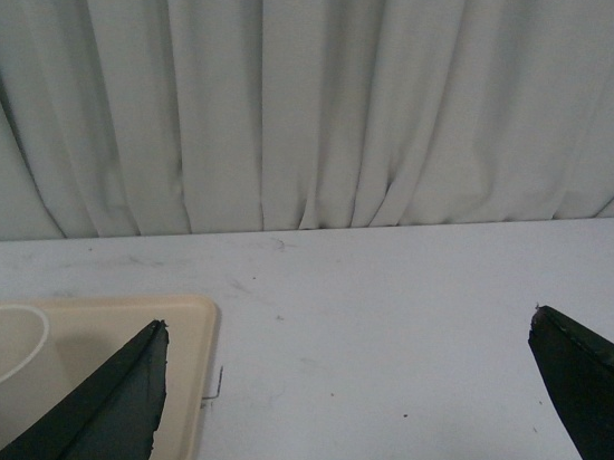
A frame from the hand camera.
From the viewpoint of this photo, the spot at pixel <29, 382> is 315 mm away.
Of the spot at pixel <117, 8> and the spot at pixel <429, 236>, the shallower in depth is the spot at pixel <117, 8>.
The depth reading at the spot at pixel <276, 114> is 513 mm.
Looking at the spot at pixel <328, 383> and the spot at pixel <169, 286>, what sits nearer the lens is the spot at pixel <328, 383>.
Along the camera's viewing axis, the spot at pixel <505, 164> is 590 mm out.
